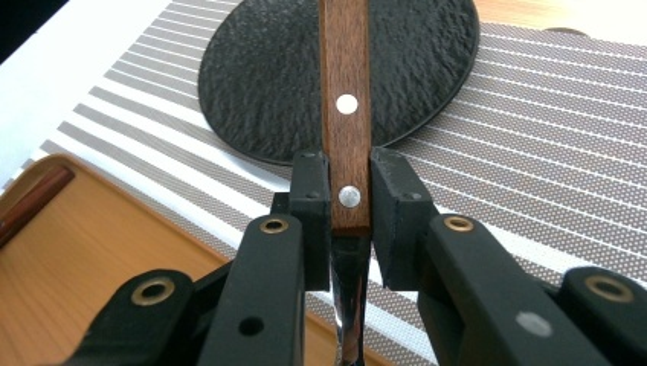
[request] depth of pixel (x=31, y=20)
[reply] About 46.5 centimetres
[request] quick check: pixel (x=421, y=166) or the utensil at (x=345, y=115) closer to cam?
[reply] The utensil at (x=345, y=115)
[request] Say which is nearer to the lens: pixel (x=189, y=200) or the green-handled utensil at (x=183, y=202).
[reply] Can't see any green-handled utensil
